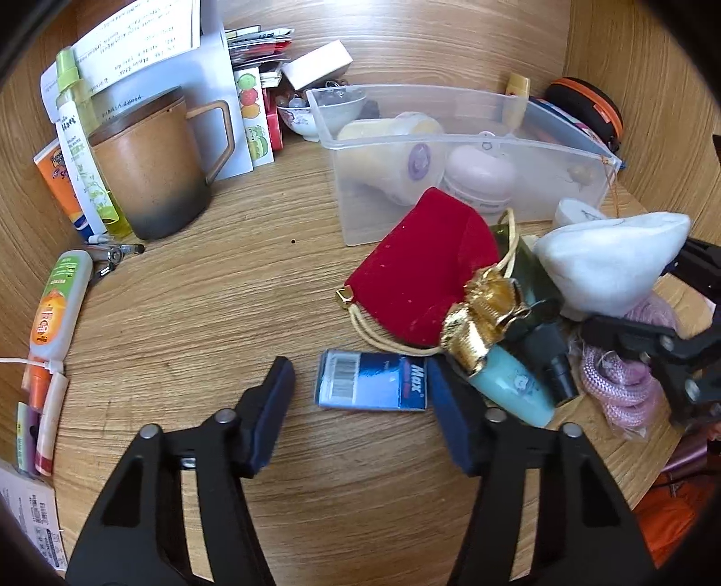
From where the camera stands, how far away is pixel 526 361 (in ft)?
0.353

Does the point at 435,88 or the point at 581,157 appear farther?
the point at 435,88

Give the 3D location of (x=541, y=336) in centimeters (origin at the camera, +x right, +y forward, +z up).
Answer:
(8.2, 10.5, -2.0)

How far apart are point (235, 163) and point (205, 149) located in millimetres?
41

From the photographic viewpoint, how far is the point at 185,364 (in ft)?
0.415

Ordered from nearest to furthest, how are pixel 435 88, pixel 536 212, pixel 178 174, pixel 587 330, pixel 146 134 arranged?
pixel 587 330 < pixel 146 134 < pixel 178 174 < pixel 536 212 < pixel 435 88

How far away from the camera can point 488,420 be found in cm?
7.1

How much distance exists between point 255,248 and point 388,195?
0.315 ft

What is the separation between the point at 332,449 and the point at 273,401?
38 millimetres

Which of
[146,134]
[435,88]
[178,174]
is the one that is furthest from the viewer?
[435,88]

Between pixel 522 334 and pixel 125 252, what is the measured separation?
11.73 inches

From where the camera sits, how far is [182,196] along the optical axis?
17.9 centimetres

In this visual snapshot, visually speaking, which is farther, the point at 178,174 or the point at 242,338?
the point at 178,174

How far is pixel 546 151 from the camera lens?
0.441 ft

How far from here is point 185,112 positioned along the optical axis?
150mm

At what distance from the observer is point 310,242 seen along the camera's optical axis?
181 mm

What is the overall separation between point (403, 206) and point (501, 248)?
6.5 centimetres

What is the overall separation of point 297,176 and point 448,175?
0.489ft

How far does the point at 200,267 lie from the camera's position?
0.558 ft

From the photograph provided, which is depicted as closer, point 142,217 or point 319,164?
point 142,217

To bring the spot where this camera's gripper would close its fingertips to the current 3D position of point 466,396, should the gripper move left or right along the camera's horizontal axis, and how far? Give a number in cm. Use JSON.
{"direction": "right", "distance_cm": 3.7}

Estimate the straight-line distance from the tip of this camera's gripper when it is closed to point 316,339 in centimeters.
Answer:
2.5

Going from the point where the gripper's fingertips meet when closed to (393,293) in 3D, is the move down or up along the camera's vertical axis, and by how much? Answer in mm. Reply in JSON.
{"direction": "up", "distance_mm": 34}

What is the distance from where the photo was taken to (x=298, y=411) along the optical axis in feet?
0.375

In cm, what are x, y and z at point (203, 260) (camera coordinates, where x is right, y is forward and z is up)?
(-11.1, 17.4, 2.2)

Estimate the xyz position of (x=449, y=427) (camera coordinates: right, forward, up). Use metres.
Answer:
(0.031, 0.084, -0.047)

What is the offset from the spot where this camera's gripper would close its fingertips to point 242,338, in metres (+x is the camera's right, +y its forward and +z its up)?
(-0.063, 0.007, 0.010)
